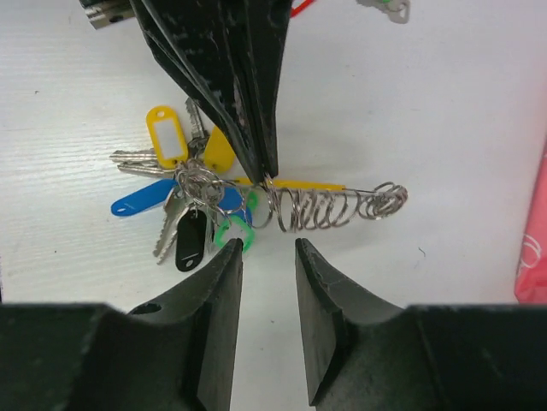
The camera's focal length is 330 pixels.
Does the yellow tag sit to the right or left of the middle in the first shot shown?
left
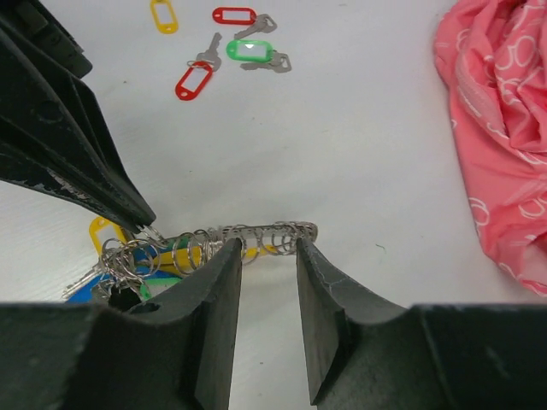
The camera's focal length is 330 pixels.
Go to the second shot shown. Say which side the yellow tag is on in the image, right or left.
left
